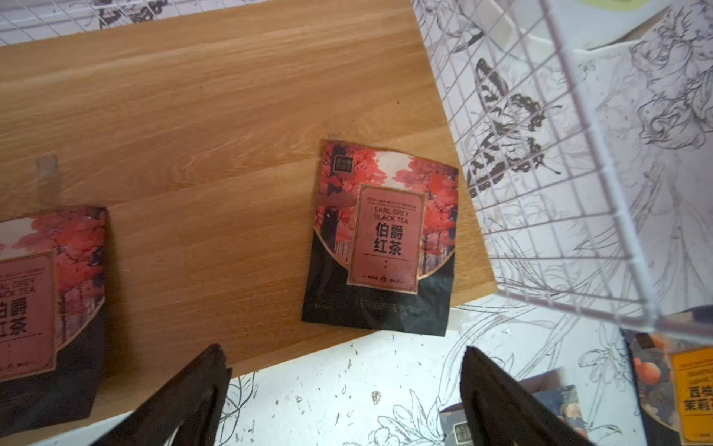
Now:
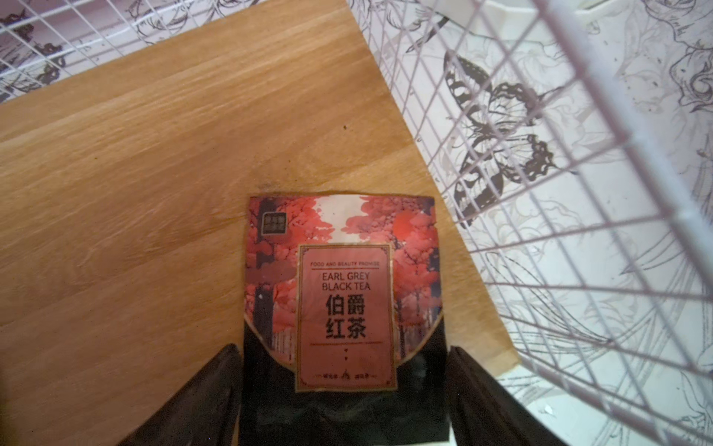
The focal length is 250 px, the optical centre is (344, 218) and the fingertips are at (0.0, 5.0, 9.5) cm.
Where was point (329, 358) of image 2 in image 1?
[373, 265]
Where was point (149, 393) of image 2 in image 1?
[232, 270]
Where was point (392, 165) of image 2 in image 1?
[429, 138]
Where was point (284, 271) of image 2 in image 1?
[348, 200]
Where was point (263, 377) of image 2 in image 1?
[325, 270]
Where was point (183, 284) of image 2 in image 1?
[263, 196]
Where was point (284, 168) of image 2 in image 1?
[348, 124]
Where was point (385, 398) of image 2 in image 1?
[407, 298]
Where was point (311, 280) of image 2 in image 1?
[367, 209]
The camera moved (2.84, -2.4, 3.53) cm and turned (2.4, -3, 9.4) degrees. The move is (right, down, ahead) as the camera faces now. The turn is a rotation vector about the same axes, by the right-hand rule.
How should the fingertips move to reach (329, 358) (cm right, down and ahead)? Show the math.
Same point in image 1: (373, 265)
Lens distortion: small
With the camera's turn undone = (373, 265) rotated by (-2.4, 3, -9.4) degrees = (395, 270)
Parallax in y = 270 - 358 = -88 px
Pixels from centre = 270 - 218 = 52 px
Depth = (focal length * move down - pixels from centre * move ahead) / parallax = (250 * (-2.4) - 52 * 3.53) / (-88) = (-600 - 183.56) / (-88) = -783.56 / (-88) = 8.9 cm
Right of the camera: about -0.6 cm
Down from the camera: about 4.7 cm
Offset = (right, down, depth) - fingertips = (-0.6, 4.7, 8.9) - (0.0, 5.0, 9.5) = (-0.6, -0.3, -0.6) cm
Between the fingers? yes
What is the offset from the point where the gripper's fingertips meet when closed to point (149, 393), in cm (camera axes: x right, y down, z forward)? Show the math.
Same point in image 1: (232, 270)
Lens distortion: small
With the camera's turn undone = (232, 270) rotated by (-2.4, 3, -9.4) degrees = (257, 296)
Parallax in x = 257 - 149 = 108 px
Pixels from centre = 257 - 344 = -87 px
Depth = (focal length * move right - pixels from centre * move ahead) / parallax = (250 * 2.84 - (-87) * 3.53) / 108 = (710 - (-307.11)) / 108 = 1017.11 / 108 = 9.4 cm
Right of the camera: about -7.4 cm
Down from the camera: about 6.2 cm
Offset = (right, down, depth) - fingertips = (-7.4, 6.2, 9.4) - (0.0, 5.0, 9.5) = (-7.4, 1.2, -0.1) cm
Between the fingers? no
